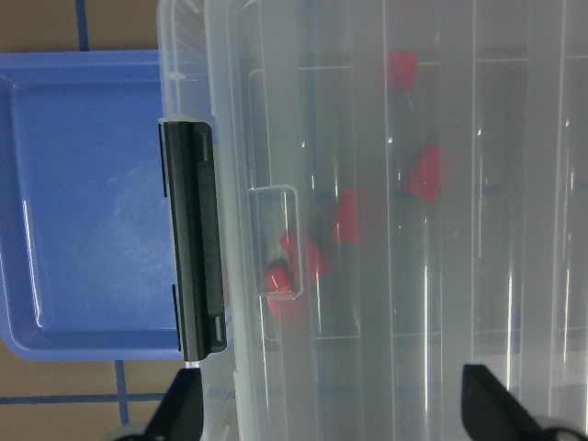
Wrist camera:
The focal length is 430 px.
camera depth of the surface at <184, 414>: 12.3 centimetres.
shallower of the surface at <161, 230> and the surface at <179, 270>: The surface at <179, 270>.
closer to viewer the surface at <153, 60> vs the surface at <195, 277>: The surface at <195, 277>.
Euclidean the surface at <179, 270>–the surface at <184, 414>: 19.0 centimetres.
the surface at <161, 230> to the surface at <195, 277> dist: 18.9 centimetres.
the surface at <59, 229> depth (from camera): 47.7 centimetres.
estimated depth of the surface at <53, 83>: 45.1 centimetres.
